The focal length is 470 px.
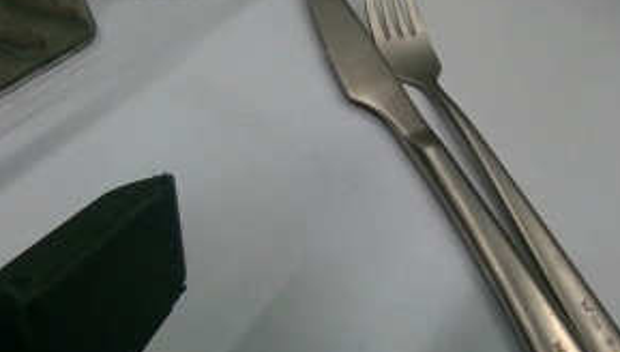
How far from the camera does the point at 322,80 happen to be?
177 mm

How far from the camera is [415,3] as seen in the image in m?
0.19

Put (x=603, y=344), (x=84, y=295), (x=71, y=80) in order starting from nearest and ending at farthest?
(x=84, y=295)
(x=603, y=344)
(x=71, y=80)

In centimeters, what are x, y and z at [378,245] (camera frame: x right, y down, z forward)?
(2.1, 2.1, 13.7)

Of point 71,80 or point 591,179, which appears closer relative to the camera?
point 591,179

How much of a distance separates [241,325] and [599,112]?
0.509 feet

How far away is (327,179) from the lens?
151mm

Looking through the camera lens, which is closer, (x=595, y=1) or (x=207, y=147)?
(x=207, y=147)

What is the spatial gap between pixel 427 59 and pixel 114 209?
14.3 cm

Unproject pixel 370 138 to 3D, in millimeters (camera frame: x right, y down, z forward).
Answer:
(21, -13, 162)

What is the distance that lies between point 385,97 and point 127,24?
107mm

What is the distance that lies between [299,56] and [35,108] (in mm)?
92

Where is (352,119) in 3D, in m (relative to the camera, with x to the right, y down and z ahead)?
(0.016, -0.020, 0.166)

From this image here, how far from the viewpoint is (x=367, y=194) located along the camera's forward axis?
0.486 ft

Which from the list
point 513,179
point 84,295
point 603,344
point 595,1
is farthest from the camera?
point 595,1

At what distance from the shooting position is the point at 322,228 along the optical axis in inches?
5.54

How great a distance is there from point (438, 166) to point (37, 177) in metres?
0.12

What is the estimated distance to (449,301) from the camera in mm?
127

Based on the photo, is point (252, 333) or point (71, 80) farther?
point (71, 80)

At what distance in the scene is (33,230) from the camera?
0.14 metres

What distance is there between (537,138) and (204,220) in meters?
0.12

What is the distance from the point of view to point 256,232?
14.0cm

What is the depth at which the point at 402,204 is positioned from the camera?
14.6 cm
